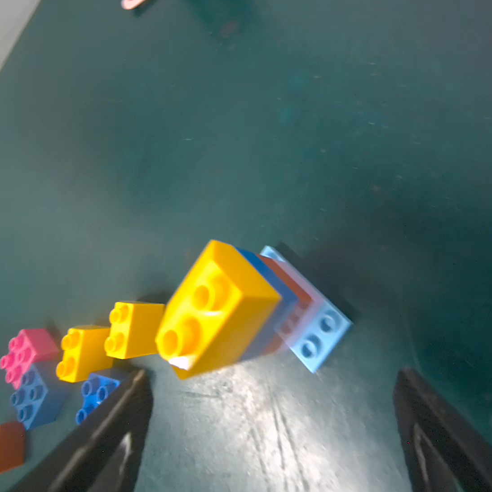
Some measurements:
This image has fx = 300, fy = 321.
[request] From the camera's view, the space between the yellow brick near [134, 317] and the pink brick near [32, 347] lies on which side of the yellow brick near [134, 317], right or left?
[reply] left
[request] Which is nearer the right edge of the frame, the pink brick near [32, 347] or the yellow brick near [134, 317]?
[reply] the yellow brick
